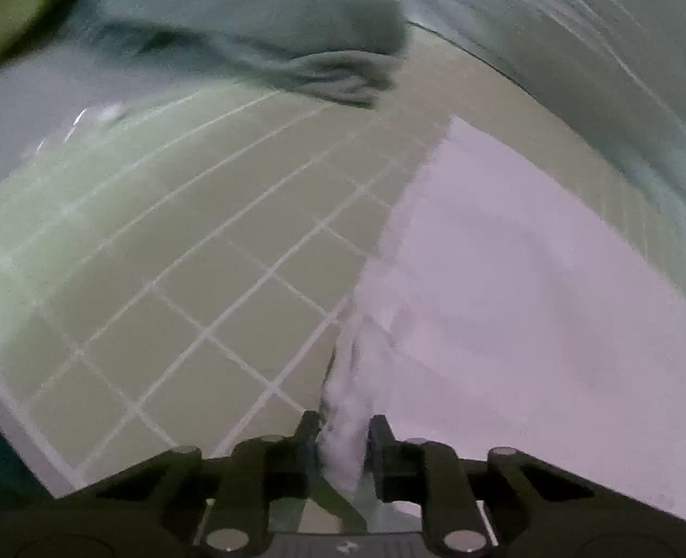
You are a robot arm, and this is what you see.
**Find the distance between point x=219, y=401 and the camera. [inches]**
6.7 in

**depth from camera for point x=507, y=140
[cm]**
40.0 cm

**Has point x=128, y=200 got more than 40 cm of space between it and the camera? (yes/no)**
no

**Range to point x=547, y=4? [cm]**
40.4 cm

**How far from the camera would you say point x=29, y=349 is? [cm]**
15.2 cm

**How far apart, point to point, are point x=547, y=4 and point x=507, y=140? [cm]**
24.7 cm

